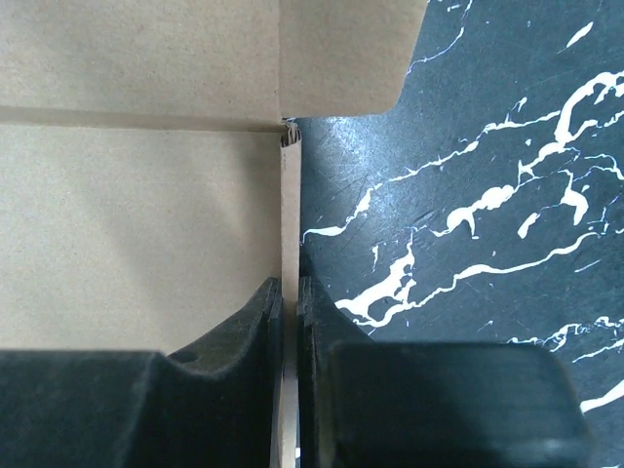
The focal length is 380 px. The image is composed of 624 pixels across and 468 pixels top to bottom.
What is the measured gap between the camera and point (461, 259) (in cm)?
15.8

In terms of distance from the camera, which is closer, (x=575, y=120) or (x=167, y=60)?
(x=167, y=60)

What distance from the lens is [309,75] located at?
0.359 feet

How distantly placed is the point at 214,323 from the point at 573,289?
156 millimetres

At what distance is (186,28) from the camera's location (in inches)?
3.97

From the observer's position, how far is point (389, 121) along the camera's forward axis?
5.37 inches

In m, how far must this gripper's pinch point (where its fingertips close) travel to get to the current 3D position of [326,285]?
0.016

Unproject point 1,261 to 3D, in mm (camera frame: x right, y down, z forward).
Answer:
(-115, 9, 140)

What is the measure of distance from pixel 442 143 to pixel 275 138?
6.1cm

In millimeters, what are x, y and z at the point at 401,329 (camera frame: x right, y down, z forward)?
(39, 40, 168)

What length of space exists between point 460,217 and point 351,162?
0.050 metres

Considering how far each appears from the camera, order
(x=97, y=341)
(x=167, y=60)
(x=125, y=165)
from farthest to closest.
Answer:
(x=97, y=341), (x=125, y=165), (x=167, y=60)

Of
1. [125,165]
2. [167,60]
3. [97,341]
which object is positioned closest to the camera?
[167,60]

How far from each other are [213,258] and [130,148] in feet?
0.157

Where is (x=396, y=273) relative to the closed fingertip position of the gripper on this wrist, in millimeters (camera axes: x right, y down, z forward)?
(42, -2, 9)

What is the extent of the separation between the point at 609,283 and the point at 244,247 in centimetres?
15.9

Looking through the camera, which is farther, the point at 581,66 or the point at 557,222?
the point at 557,222

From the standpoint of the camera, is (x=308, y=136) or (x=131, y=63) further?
(x=308, y=136)

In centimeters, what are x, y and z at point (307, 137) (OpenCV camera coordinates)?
(-0.2, -3.5, 13.6)

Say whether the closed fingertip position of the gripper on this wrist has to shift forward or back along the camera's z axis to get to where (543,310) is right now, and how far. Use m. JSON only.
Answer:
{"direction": "forward", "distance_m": 0.020}

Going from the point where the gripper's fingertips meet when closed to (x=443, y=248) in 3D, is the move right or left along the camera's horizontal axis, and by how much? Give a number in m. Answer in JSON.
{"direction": "right", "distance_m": 0.061}

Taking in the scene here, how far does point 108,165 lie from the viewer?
130 mm

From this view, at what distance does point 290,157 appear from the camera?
0.375ft

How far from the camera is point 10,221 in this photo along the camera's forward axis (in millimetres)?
135

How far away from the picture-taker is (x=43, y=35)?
0.333 ft

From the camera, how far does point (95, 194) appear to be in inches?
5.25
